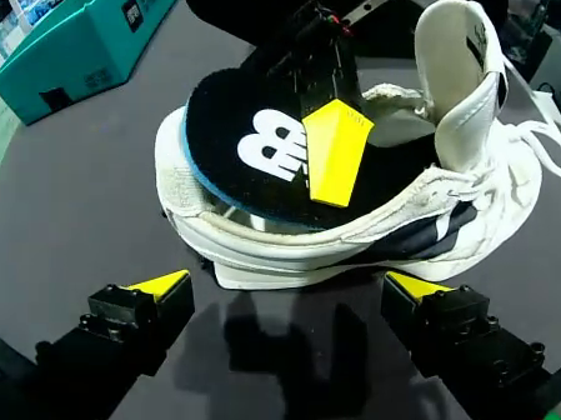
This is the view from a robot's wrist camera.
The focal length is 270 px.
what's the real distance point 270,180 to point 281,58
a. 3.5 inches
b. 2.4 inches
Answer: a
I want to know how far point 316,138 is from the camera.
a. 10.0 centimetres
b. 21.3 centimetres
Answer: a
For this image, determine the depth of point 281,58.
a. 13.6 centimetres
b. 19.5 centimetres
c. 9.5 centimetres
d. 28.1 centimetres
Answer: a
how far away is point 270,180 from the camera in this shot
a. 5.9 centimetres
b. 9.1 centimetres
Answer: b
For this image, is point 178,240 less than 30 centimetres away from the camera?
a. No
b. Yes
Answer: b
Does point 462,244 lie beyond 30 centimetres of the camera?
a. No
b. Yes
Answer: a
